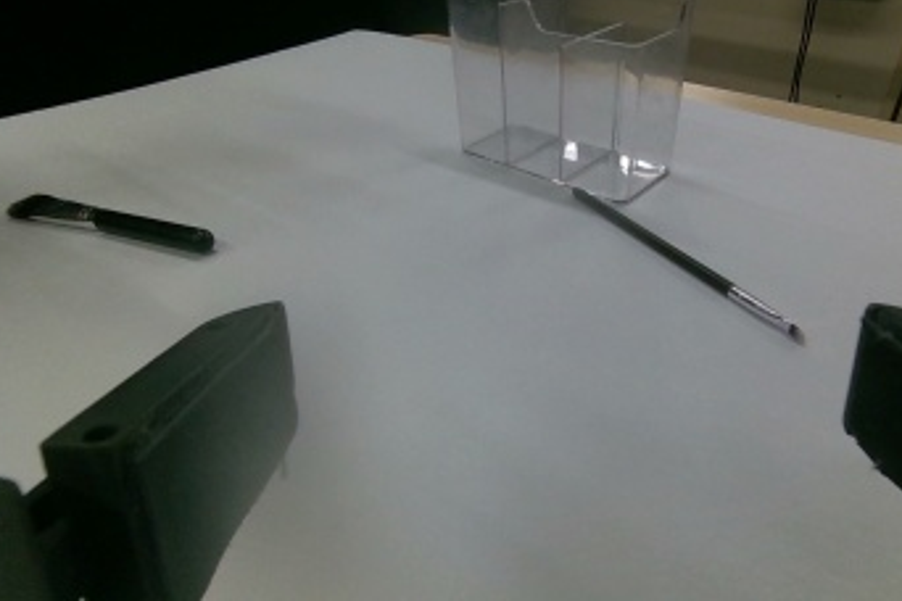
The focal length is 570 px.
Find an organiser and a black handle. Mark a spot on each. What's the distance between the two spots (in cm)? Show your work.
Organiser: pixel (568, 43), depth ~ 28.3 cm
Black handle: pixel (193, 238), depth ~ 28.4 cm
Gap across the image ~ 21.0 cm
Depth gap = 28.4 - 28.3 = 0.1 cm
Straight-line distance = sqrt(gap across the image**2 + depth gap**2) = sqrt(21.0**2 + 0.1**2) = 21.0 cm
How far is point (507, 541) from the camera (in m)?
0.163
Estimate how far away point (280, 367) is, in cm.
8.0
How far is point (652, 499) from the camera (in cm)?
17.2
